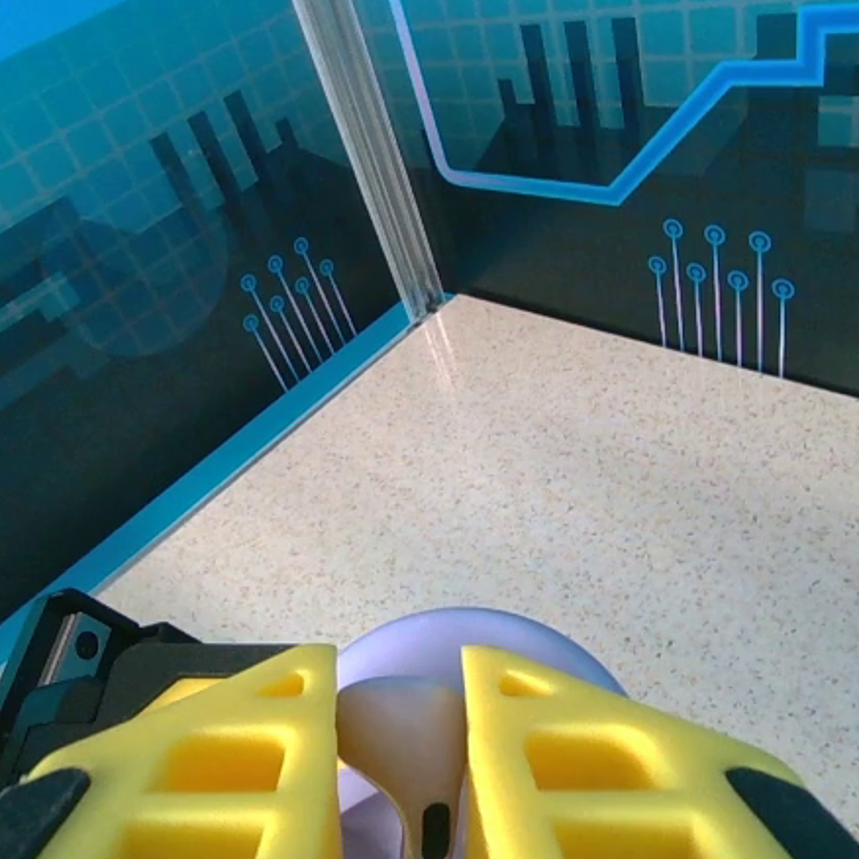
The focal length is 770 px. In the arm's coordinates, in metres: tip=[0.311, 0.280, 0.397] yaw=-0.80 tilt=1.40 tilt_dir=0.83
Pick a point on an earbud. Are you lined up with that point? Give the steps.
Earbud: at (404, 740)
Going straight down, the gripper lands at: (402, 687)
Error right in the image ≈ 0.002 m
Error up in the image ≈ -0.011 m
Image right, in the arm's axes = (cos(yaw), sin(yaw)) = (cos(-0.80), sin(-0.80)) = (0.697, -0.717)
Image up, in the arm's axes = (-sin(yaw), cos(yaw)) = (0.717, 0.697)
Move = error right × image right + error up × image up = 0.002 × (0.697, -0.717) + (-0.011) × (0.717, 0.697) = (-0.006, -0.009) m
Goal = tip + move = (0.311, 0.280) + (-0.006, -0.009) = (0.305, 0.271) m
Distance to move = √((-0.006)² + (-0.009)²) = 0.011 m
Lined up (within 0.02 m)? 0.011 < 0.02, so yes
